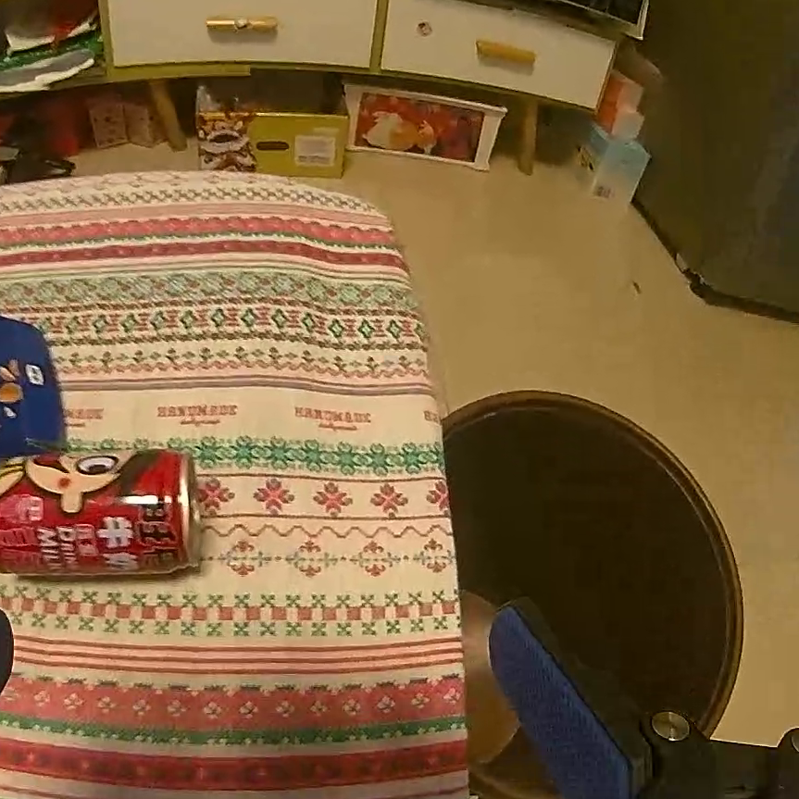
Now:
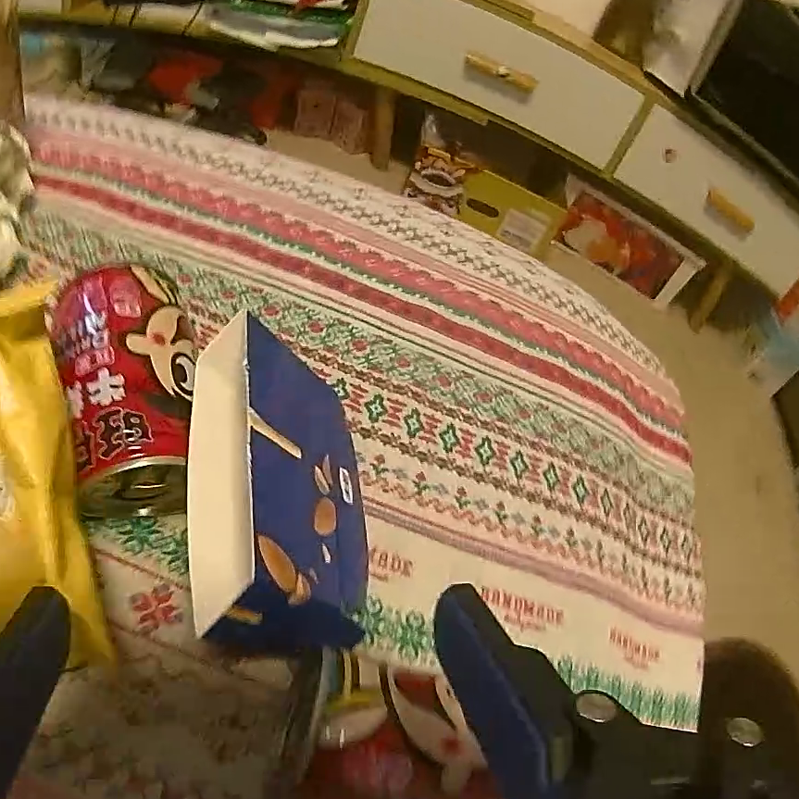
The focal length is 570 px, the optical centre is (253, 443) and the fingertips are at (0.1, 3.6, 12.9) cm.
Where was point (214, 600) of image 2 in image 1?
out of view
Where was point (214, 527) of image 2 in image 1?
out of view
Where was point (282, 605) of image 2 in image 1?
out of view
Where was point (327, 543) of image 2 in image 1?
[11, 407]
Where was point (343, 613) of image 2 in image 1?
[28, 443]
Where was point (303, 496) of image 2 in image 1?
out of view
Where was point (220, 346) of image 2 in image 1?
out of view
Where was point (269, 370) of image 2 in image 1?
out of view
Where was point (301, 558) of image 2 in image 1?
out of view
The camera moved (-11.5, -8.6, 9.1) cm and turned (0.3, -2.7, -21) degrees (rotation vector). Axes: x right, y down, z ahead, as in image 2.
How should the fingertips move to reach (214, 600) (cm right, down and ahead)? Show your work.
Match in image 1: out of view, so can't triangulate
Depth ~ 14.1 cm
Right of the camera = (x - centre x) * depth / focal length = (214 - 253) * 14.1 / 570 = -1.0 cm
Down from the camera = (y - centre y) * depth / focal length = (600 - 443) * 14.1 / 570 = 3.9 cm
Offset = (right, down, depth) - fingertips = (-1.0, 3.9, 14.1) - (0.1, 3.6, 12.9) = (-1.1, 0.3, 1.2) cm
Between the fingers? maybe
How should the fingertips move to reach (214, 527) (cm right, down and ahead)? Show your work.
Match in image 1: out of view, so can't triangulate
Depth ~ 14.9 cm
Right of the camera = (x - centre x) * depth / focal length = (214 - 253) * 14.9 / 570 = -1.0 cm
Down from the camera = (y - centre y) * depth / focal length = (527 - 443) * 14.9 / 570 = 2.2 cm
Offset = (right, down, depth) - fingertips = (-1.0, 2.2, 14.9) - (0.1, 3.6, 12.9) = (-1.1, -1.4, 2.0) cm
Between the fingers? no
